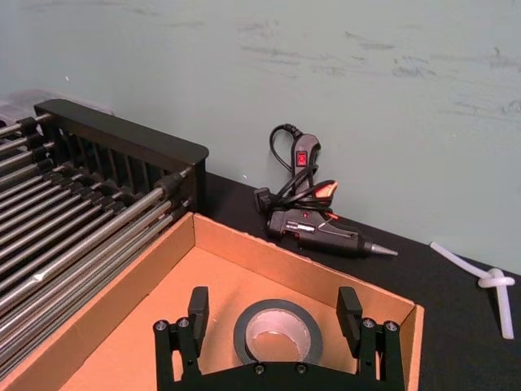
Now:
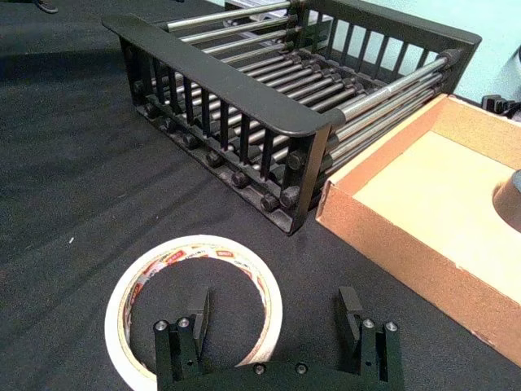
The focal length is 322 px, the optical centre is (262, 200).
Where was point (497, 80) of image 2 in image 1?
[268, 168]
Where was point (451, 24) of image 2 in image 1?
[212, 120]
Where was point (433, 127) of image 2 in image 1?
[196, 242]
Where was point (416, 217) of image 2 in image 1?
out of view
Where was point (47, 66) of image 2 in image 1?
out of view
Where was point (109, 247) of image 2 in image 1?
out of view
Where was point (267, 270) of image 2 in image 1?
out of view
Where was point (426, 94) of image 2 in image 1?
[159, 224]
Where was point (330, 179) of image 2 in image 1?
out of view
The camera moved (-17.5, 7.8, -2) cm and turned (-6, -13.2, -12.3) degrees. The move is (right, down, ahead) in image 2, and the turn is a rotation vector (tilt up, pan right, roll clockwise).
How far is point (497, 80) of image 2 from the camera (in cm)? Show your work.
Same point in image 1: (268, 168)
Lens distortion: small
With the camera's turn undone = (268, 168) rotated by (6, 13.2, 12.3) degrees = (355, 142)
Disparity in x = 355 − 497 = -142 px
Pixels from centre = 355 − 262 = 93 px
Depth = (focal length × move right − pixels from centre × move ahead) ÷ disparity = (322 × (-17.5) − 93 × (-2)) ÷ (-142) = (-5635 − (-186)) ÷ (-142) = -5449 ÷ (-142) = 38.4 cm
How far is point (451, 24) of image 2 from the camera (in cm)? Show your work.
Same point in image 1: (212, 120)
Lens distortion: small
With the camera's turn undone = (212, 120) rotated by (6, 13.2, 12.3) degrees = (308, 82)
Disparity in x = 308 − 451 = -143 px
Pixels from centre = 308 − 262 = 46 px
Depth = (focal length × move right − pixels from centre × move ahead) ÷ disparity = (322 × (-17.5) − 46 × (-2)) ÷ (-143) = (-5635 − (-92)) ÷ (-143) = -5543 ÷ (-143) = 38.8 cm
